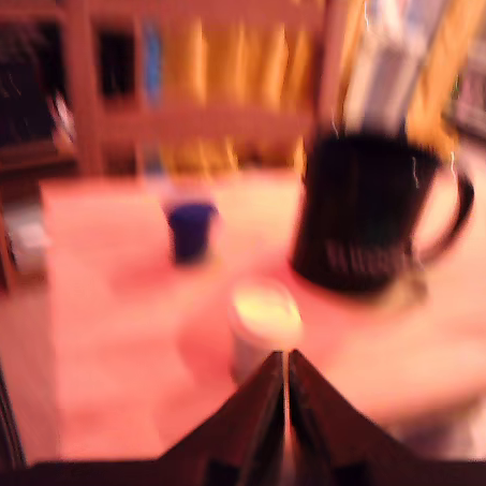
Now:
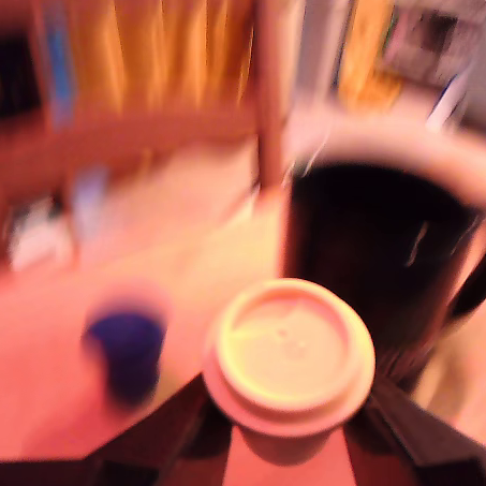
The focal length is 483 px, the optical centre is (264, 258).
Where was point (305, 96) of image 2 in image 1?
hidden
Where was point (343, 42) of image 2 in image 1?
[415, 88]
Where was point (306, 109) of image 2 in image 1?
hidden
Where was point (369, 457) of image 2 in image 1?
on the gripper
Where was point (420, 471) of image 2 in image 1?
on the gripper
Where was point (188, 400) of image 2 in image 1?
on the gripper
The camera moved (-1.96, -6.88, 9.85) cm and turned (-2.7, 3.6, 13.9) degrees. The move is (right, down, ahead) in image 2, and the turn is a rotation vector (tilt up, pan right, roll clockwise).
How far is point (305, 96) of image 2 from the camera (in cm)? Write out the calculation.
In image 1: hidden, so can't triangulate
Depth ≈ 249.6 cm
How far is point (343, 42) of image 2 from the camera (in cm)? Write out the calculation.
In image 1: (415, 88)
Lens distortion: small
With the camera's turn undone = (415, 88) rotated by (2.7, -3.6, -13.9) degrees = (337, 37)
Parallax in x = 337 - 343 = -6 px, too small to triangulate
Depth ≈ 248.5 cm
